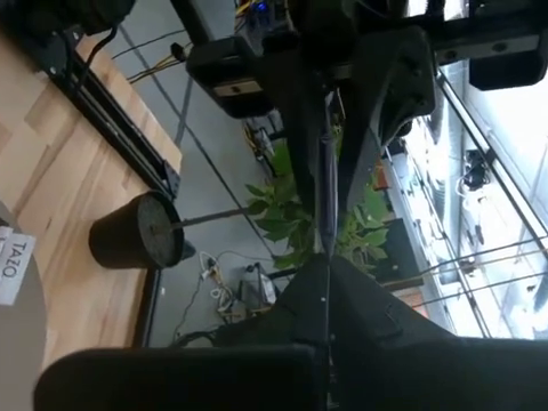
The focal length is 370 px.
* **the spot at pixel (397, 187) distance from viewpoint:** 189.9 inches.
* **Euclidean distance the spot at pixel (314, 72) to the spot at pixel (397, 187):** 193.2 inches.
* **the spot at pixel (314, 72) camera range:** 7.6 inches.
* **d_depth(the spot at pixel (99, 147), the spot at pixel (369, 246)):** 4.8 inches.
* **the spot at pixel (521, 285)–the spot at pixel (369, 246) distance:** 175.7 inches.
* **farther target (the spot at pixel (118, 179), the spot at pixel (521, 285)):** The spot at pixel (521, 285).
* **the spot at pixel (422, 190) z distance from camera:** 184.3 inches.
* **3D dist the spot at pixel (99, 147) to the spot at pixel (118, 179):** 2.4 inches.
